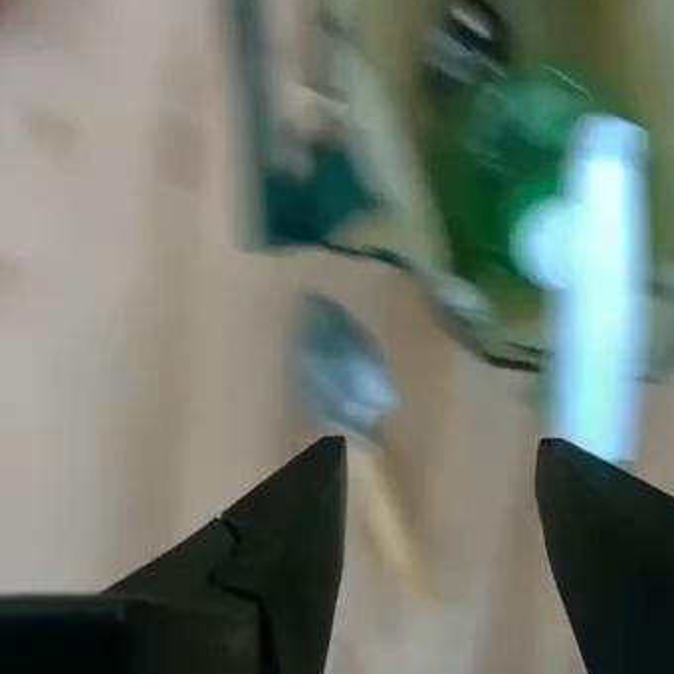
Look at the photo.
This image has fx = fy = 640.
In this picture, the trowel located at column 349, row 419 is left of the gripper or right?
left
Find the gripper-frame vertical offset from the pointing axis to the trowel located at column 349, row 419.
0.093 metres down
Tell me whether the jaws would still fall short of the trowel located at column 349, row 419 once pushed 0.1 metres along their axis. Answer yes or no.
yes
